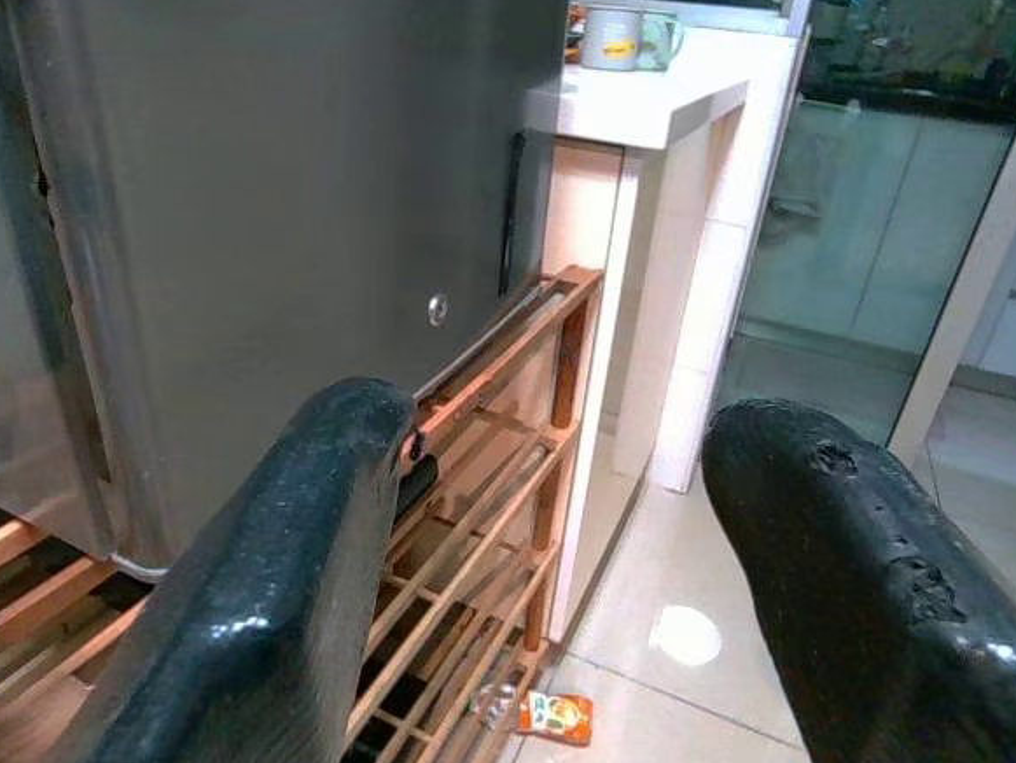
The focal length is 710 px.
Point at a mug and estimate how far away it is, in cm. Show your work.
Position in the image: (611, 37)
Edges: (584, 35), (639, 41)
Span in pixels = sqrt((639 - 584)^2 + (41 - 35)^2) = 55 px
Physical span ≈ 7.5 cm
Distance = focal length * physical span / span in pixels = 710 * 7.5 / 55 = 96.8 cm
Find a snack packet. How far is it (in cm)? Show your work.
Position in the image: (553, 716)
Edges: (521, 716), (592, 722)
Span in pixels = sqrt((592 - 521)^2 + (722 - 716)^2) = 71 px
Physical span ≈ 9.0 cm
Distance = focal length * physical span / span in pixels = 710 * 9.0 / 71 = 90.0 cm
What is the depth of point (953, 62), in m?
1.054
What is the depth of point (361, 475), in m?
0.075
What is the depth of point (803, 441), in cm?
7.8
